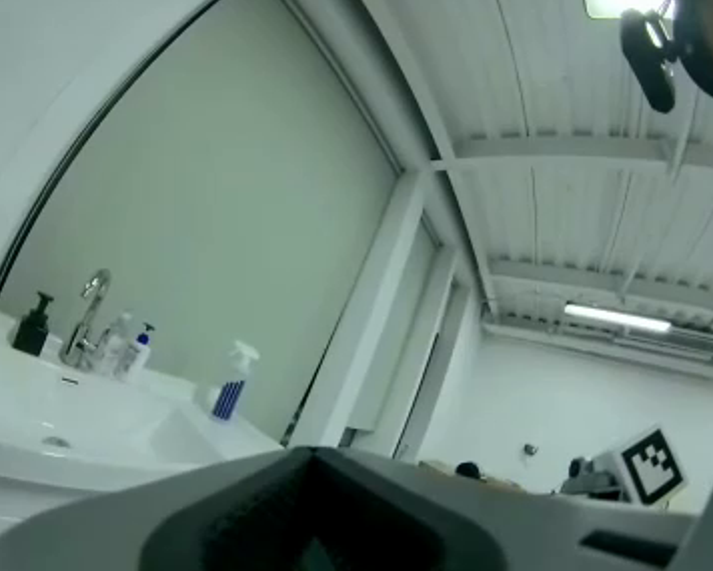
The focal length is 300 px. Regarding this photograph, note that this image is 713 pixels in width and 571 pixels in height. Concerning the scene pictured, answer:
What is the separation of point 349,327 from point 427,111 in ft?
4.859

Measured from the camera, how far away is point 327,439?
1.617 m

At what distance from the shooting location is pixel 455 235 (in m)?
2.891

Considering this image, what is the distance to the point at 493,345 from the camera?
4.402 m

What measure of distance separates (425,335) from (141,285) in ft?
7.589

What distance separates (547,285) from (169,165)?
370.8 cm

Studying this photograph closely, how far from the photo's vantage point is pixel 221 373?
3.926ft

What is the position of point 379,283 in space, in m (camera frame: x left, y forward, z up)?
(-0.145, 1.904, 0.013)

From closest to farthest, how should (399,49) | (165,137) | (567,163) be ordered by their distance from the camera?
(165,137), (399,49), (567,163)

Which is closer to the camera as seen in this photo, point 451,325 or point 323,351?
point 323,351

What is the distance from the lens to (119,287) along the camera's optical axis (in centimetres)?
81.0

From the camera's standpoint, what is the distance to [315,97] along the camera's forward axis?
1442mm

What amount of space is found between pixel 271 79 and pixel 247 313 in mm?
1079

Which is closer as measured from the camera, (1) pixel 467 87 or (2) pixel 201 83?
(2) pixel 201 83

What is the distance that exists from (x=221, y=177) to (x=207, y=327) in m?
0.605

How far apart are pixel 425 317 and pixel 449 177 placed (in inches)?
48.61

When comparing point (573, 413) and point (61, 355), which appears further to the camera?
point (573, 413)

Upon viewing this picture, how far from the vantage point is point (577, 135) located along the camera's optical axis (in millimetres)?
1777

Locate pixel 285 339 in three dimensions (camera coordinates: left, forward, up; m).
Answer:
(0.361, 1.498, -0.278)

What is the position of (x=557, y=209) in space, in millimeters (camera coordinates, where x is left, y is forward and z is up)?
(-1805, 2479, 682)

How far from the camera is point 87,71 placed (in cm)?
50.8

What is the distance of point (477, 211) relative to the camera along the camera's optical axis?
2866 mm

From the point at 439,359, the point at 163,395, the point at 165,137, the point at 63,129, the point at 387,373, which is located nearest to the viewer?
the point at 63,129
